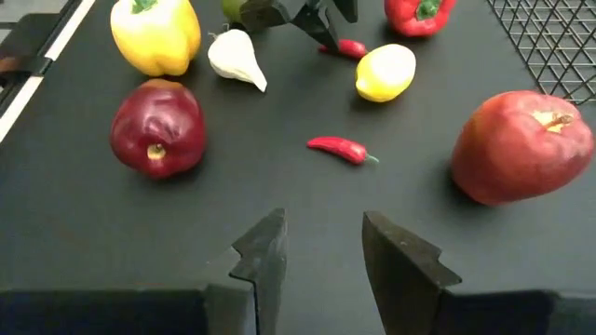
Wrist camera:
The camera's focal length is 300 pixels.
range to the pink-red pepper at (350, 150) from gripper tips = 16.3 centimetres
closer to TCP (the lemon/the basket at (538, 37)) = the lemon
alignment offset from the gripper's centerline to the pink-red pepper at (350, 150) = right by 3.3 centimetres, down by 2.2 centimetres
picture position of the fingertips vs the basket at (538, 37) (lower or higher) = lower
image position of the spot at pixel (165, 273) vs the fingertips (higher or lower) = lower
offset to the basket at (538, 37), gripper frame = right by 26.4 centimetres, up by 7.6 centimetres, forward by 28.3 centimetres
